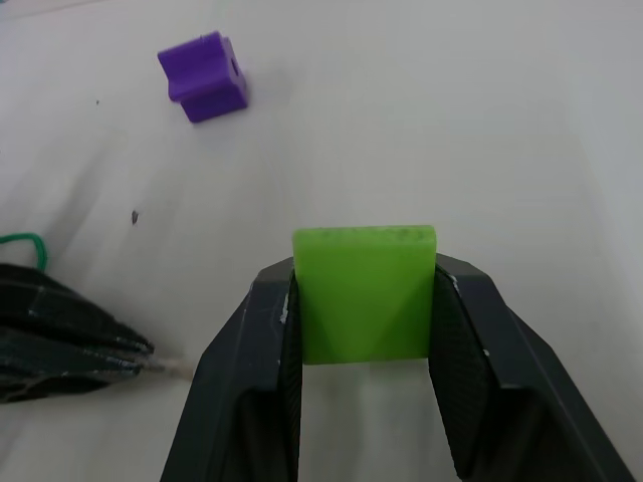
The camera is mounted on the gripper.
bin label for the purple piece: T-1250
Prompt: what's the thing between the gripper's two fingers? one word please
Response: block

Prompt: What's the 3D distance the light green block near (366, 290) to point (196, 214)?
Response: About 96 millimeters

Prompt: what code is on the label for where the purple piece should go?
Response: T-1250

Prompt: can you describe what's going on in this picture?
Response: a dark two-fingered gripper is holding a green block above a pale, whitish surface. a small purple piece sits further back on that surface. at the left edge there's a black object with a pale tip and a bit of green cord near it.

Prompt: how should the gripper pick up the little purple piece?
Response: gently, by two opposite sides

